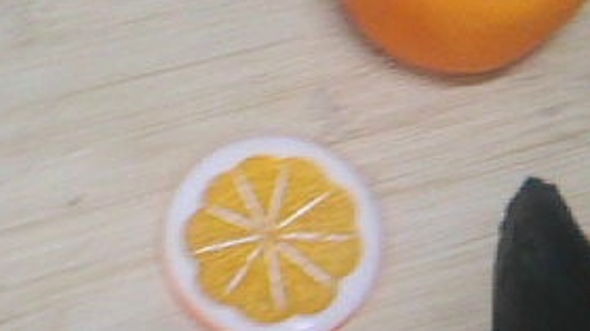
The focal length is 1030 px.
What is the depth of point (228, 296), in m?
0.259
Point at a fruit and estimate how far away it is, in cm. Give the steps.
Pixel: (270, 224)
Opposite edges: (167, 241), (378, 241)
Size in pixels = 378 - 167 = 211 px
True size: about 5.5 cm
Distance = focal length * true size / size in pixels = 1030 * 5.5 / 211 = 26.8 cm
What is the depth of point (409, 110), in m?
0.299
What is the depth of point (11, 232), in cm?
27.0
